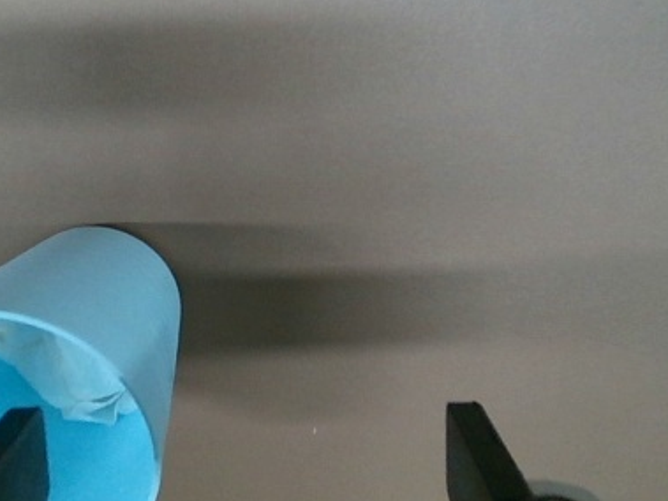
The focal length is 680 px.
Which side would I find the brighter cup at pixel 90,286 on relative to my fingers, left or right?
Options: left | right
left
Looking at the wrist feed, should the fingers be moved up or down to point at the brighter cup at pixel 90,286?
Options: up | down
up
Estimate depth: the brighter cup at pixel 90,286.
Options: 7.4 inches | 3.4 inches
7.4 inches
